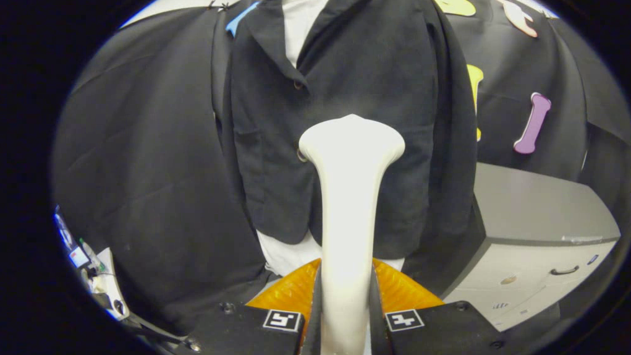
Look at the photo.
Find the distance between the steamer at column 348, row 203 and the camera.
12.7 centimeters or so.
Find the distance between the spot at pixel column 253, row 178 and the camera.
37.0 centimeters or so.
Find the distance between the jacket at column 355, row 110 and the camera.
25.2 centimeters or so.
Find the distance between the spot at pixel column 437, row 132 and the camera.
25.8 centimeters or so.
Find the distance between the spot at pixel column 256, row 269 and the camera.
129.5 centimeters or so.
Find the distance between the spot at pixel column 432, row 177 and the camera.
29.1 centimeters or so.
